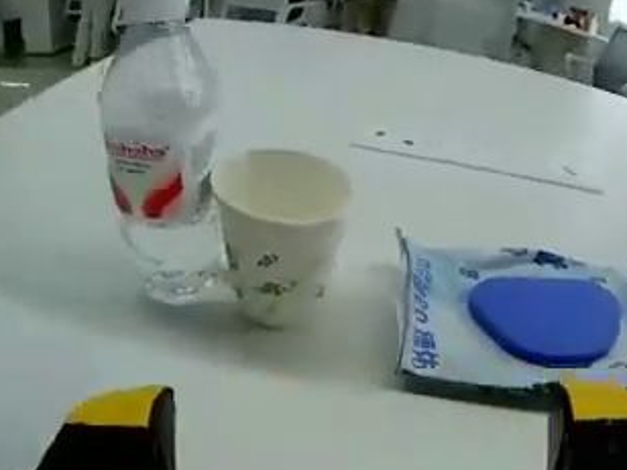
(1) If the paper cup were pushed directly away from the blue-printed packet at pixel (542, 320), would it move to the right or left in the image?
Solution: left
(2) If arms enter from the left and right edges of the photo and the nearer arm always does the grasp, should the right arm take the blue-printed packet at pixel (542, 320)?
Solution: yes
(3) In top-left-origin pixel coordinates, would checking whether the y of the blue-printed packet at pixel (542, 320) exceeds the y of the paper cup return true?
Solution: yes
